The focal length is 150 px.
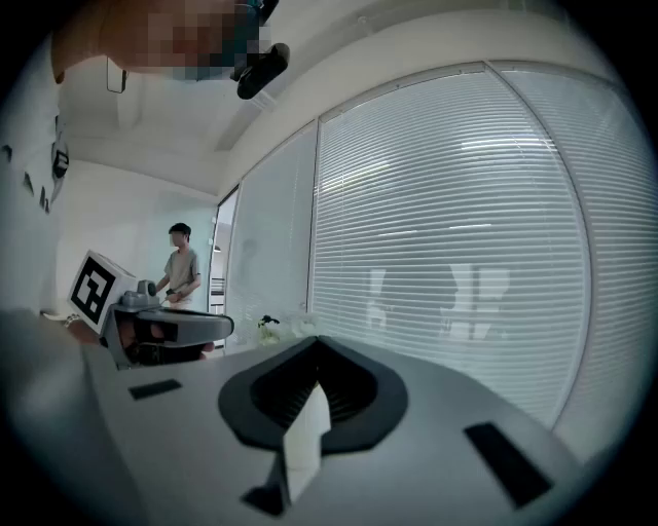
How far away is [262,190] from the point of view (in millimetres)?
1133

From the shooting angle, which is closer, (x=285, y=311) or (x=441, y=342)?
(x=441, y=342)

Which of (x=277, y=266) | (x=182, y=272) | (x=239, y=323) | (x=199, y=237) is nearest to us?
(x=277, y=266)

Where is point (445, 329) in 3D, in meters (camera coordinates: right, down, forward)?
(0.357, 0.206, 0.380)

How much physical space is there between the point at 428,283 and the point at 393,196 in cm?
33.0

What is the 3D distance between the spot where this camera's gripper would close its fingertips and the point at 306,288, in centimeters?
63.8

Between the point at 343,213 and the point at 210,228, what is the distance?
227.8 cm

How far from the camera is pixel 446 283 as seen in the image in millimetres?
398

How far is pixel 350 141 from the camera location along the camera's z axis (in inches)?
26.63

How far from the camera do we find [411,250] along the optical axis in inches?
18.72

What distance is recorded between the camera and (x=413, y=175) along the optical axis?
0.482 meters

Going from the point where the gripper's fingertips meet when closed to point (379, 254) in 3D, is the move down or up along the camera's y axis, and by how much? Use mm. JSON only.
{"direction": "up", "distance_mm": 78}

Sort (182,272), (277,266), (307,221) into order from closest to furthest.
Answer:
(307,221) → (277,266) → (182,272)

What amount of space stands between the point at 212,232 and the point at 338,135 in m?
2.221

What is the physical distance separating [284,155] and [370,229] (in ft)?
3.103

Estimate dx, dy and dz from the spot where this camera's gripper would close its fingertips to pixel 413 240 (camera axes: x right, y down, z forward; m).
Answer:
(0.293, -0.120, 0.366)

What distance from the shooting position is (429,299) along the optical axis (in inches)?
16.75

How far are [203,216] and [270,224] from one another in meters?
1.778

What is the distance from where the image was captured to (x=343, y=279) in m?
0.625

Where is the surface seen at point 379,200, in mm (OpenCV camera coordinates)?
(203, -233, 560)

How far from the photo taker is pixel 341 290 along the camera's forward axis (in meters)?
0.625

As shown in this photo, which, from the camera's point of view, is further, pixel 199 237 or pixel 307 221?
pixel 199 237

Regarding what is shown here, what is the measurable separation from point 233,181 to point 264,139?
688 mm

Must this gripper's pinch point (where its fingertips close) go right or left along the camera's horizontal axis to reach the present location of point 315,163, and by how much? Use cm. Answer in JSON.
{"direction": "left", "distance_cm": 6.3}

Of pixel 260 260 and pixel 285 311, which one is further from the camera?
pixel 260 260

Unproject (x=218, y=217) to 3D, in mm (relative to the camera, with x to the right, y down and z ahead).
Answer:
(-1655, -670, 2036)

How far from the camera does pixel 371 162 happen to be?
59.5 centimetres
